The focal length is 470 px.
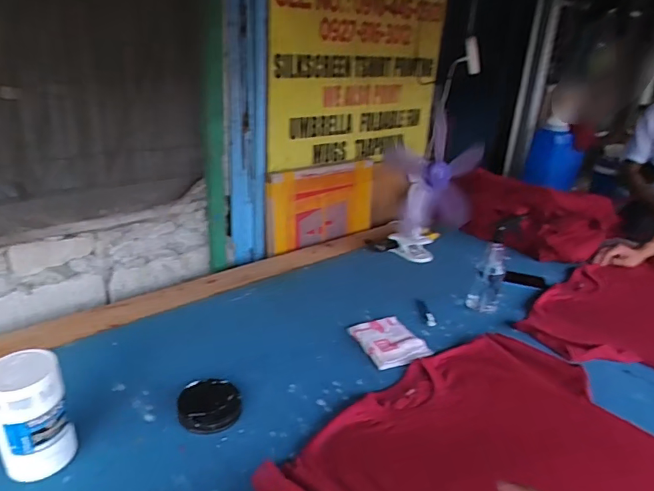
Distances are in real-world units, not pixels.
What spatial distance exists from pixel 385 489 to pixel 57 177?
106.2 centimetres

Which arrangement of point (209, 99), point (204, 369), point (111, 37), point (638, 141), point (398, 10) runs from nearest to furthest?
point (204, 369), point (111, 37), point (209, 99), point (398, 10), point (638, 141)

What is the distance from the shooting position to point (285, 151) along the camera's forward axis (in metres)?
1.469

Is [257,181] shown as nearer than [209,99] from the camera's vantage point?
No

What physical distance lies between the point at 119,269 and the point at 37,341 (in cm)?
32.2

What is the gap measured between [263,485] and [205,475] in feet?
0.323

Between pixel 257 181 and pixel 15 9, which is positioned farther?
pixel 257 181

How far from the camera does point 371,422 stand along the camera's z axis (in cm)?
80.3

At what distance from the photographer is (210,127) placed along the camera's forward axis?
127.6cm

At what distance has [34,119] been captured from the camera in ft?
3.579

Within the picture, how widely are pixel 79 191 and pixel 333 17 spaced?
0.899 metres

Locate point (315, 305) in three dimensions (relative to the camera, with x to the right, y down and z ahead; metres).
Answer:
(-0.032, 0.151, 1.181)

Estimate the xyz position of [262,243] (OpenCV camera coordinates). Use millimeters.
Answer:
(-216, -8, 1532)

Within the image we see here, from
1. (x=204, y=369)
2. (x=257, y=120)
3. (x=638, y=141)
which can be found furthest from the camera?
(x=638, y=141)

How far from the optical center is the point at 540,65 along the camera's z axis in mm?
2520

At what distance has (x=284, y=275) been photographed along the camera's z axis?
1.331 metres

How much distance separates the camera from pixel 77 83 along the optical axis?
1102mm

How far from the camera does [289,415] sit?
2.683 feet

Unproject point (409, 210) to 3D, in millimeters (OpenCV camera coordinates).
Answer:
(249, -107, 1440)

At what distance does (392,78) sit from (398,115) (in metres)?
0.146

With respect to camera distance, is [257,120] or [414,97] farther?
[414,97]

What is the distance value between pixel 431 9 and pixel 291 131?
75.5 cm

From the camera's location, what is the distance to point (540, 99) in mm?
2585
